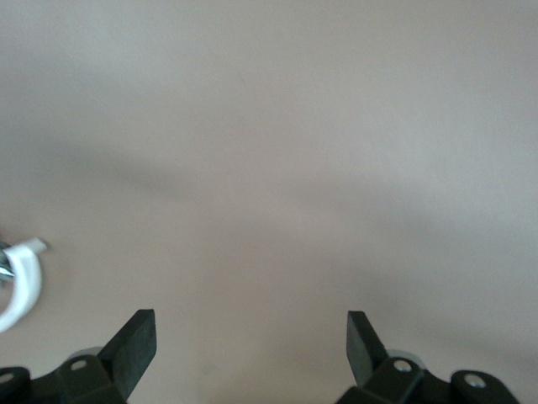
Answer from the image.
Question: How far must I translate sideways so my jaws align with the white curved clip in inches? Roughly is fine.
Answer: left by 11

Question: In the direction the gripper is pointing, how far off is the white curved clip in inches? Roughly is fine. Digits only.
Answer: 8

